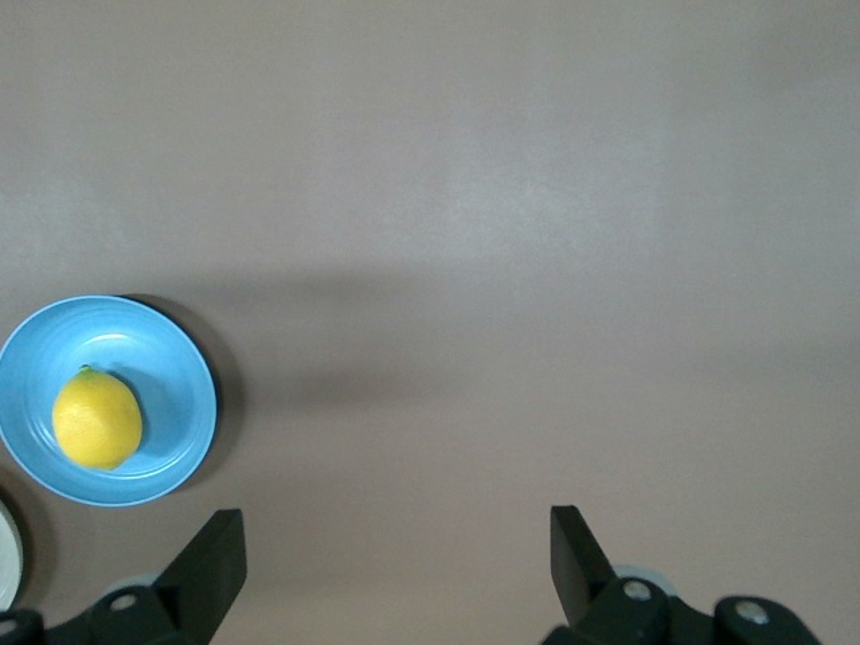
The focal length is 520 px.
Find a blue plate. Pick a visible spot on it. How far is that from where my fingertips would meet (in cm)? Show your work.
Where the fingertips would meet: at (398, 514), depth ~ 16.4 cm
Blue plate: at (112, 335), depth ~ 47.3 cm
Forward = object depth - fingertip depth = 47.3 - 16.4 = 30.9 cm
Right of the fingertips ~ -28.3 cm
Down from the fingertips ~ -5.0 cm
Straight-line distance = sqrt(forward**2 + right**2 + down**2) = sqrt(30.9**2 + (-28.3)**2 + (-5.0)**2) = 42.2 cm
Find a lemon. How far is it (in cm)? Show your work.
Location: (97, 413)
Edges: (63, 388), (129, 455)
Size in the image = sqrt((129 - 63)**2 + (455 - 388)**2) = 94 px
True size ~ 7.8 cm
Depth = focal length * true size / size in the image = 520 * 7.8 / 94 = 43.1 cm
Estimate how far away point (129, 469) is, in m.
0.489
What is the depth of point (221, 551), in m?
0.132
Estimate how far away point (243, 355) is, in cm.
48.9
